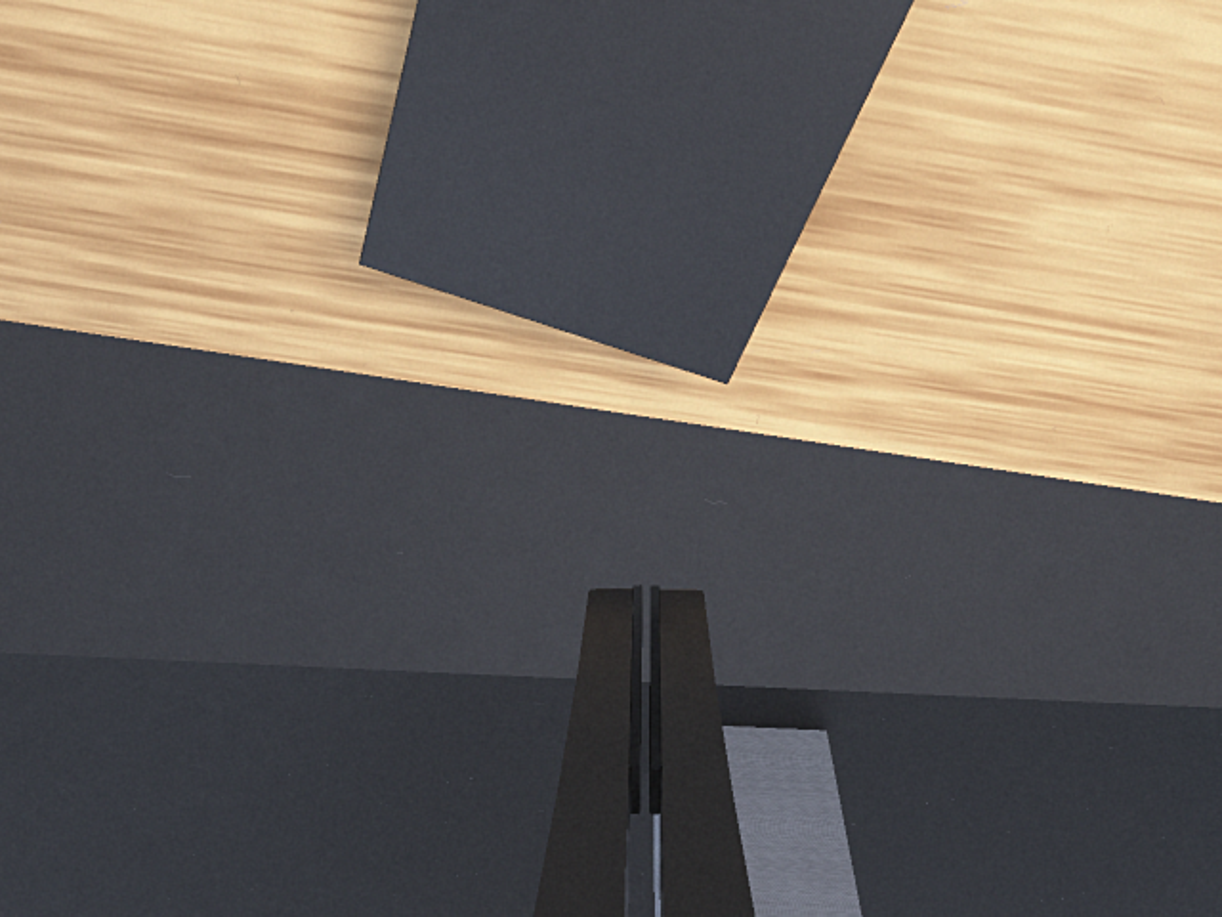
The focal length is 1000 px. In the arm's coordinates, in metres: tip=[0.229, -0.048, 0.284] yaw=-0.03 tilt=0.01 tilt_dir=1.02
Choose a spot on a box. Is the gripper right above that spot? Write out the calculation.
Box: at (621, 159)
Spot straight below the gripper: (644, 126)
Offset right in the picture ≈ -0.008 m
Offset up in the picture ≈ -0.010 m
Picture right, in the arm's axes = (cos(yaw), sin(yaw)) = (cos(-0.03), sin(-0.03)) = (1.000, -0.030)
Picture up, in the arm's axes = (-sin(yaw), cos(yaw)) = (0.030, 1.000)
Move = offset right × picture right + offset up × picture up = -0.008 × (1.000, -0.030) + (-0.010) × (0.030, 1.000) = (-0.008, -0.010) m
Goal = tip + move = (0.229, -0.048) + (-0.008, -0.010) = (0.221, -0.058) m
Distance to move = √((-0.008)² + (-0.010)²) = 0.013 m
Lined up (within 0.02 m)? 0.013 < 0.02, so yes
